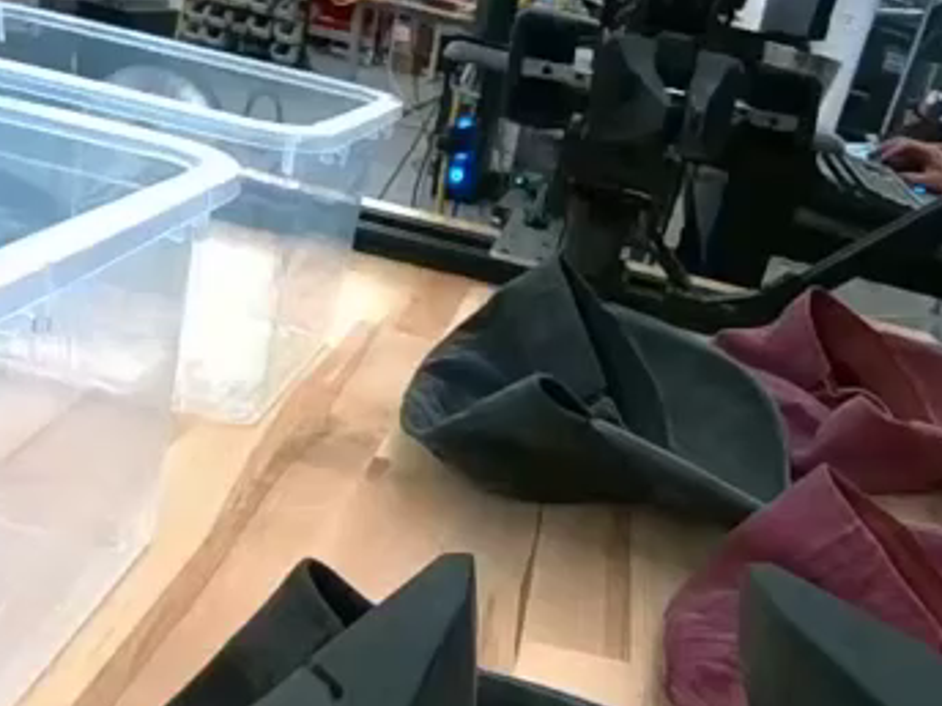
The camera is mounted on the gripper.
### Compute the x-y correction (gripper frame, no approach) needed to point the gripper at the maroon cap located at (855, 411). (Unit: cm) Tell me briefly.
Move 15.7 cm to the right and 9.0 cm down.

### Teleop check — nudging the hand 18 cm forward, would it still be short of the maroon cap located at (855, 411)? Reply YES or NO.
YES

